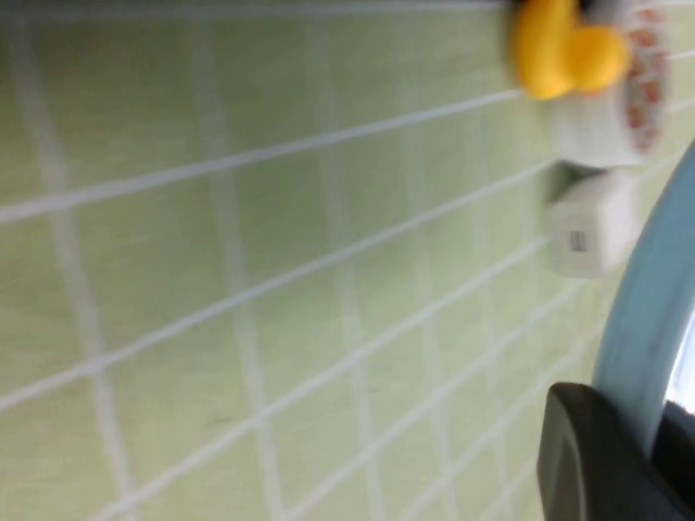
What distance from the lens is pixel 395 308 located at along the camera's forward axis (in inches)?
10.17

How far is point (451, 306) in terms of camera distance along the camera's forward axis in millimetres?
288

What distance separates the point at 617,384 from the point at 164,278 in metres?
0.121

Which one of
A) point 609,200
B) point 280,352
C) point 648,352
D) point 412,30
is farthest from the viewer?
point 609,200

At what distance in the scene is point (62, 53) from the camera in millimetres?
154

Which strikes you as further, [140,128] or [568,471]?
[140,128]

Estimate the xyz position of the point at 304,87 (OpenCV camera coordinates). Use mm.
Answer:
(-13, -59, 213)

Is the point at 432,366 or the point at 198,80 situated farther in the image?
the point at 432,366

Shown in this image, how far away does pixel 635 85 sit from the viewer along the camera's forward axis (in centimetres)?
37.9

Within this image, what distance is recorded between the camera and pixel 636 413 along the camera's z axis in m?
0.098

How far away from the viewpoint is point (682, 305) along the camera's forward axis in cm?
9.3

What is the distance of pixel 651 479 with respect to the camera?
0.081 metres

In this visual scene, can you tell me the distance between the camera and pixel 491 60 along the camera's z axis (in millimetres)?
300

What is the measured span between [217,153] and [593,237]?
0.234 metres

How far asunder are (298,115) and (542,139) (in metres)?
0.179

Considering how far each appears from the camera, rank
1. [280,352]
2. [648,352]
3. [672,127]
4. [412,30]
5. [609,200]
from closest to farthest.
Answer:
[648,352] < [280,352] < [412,30] < [609,200] < [672,127]

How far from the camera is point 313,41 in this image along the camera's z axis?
0.214 metres

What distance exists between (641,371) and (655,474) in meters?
0.019

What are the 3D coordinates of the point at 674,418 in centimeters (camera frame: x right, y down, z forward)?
(4.9, 2.2, 9.7)

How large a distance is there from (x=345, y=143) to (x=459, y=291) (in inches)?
3.84

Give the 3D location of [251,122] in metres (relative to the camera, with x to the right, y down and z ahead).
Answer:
(-0.028, -0.045, 0.198)

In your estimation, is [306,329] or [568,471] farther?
[306,329]

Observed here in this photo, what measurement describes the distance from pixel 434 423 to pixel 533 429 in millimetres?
99
